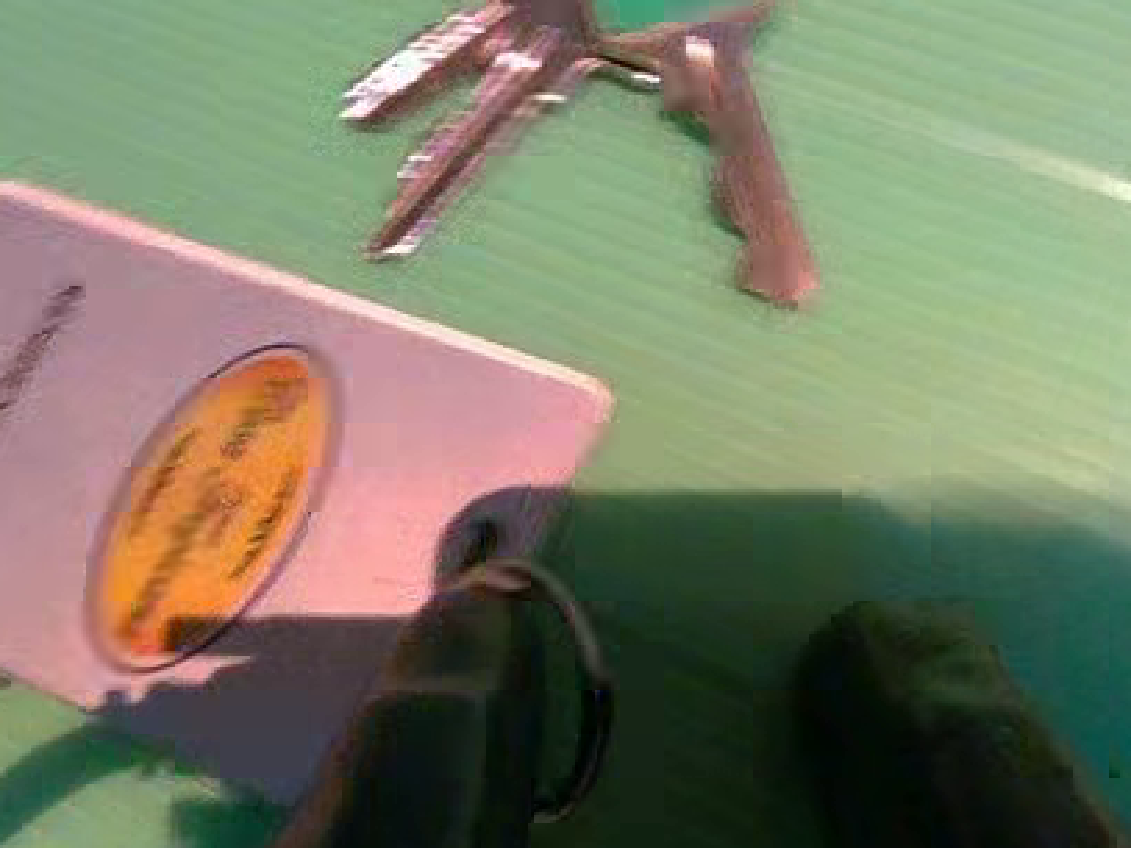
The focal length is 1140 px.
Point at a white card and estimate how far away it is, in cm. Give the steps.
Location: (162, 490)
Endpoints: (67, 699), (273, 270)
Apparent span = sqrt((273 - 67)**2 + (699 - 270)**2) = 476 px
Real span ~ 5.0 cm
Depth = focal length * real span / apparent span = 1140 * 5.0 / 476 = 12.0 cm
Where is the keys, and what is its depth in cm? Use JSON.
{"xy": [607, 29], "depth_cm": 11.9}
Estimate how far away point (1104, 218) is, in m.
0.109
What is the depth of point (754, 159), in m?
0.114
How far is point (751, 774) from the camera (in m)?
0.101
